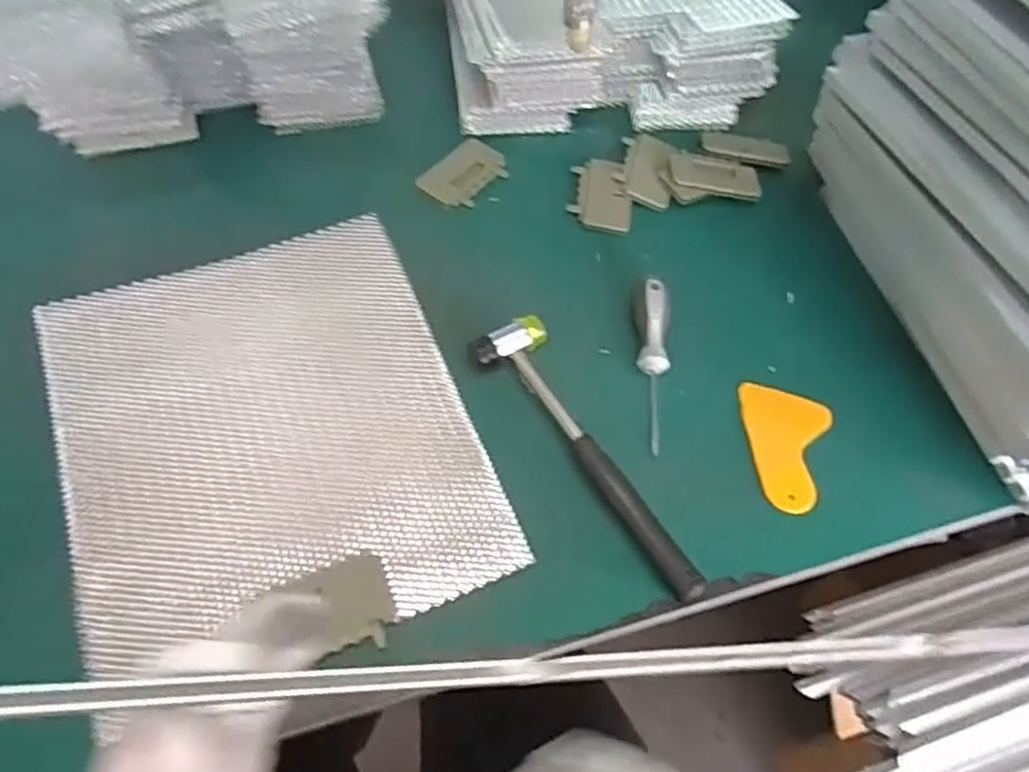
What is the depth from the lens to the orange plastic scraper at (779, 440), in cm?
54.1
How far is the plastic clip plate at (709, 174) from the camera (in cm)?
67.5
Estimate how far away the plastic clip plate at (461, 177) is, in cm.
66.5
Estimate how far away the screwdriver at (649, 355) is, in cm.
55.7
